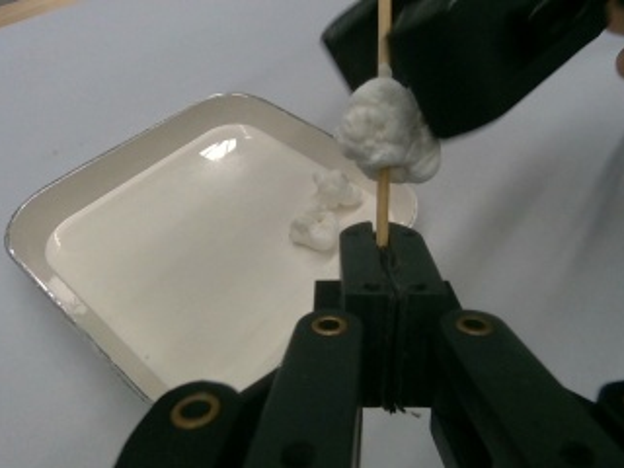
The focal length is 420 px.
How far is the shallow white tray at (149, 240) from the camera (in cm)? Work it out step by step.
Actual size ≈ 15.0 cm
Edge pixels: (90, 339), (319, 129)
Size in pixels = sqrt((319 - 90)^2 + (339 - 129)^2) = 311 px
Distance = focal length * actual size / size in pixels = 420 * 15.0 / 311 = 20.3 cm
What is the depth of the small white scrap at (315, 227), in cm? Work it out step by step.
Actual size ≈ 2.0 cm
Edge pixels: (310, 248), (320, 208)
Size in pixels = sqrt((320 - 310)^2 + (248 - 208)^2) = 41 px
Distance = focal length * actual size / size in pixels = 420 * 2.0 / 41 = 20.5 cm
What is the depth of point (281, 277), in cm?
19.6
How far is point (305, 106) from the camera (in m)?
0.28
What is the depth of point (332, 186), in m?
0.21
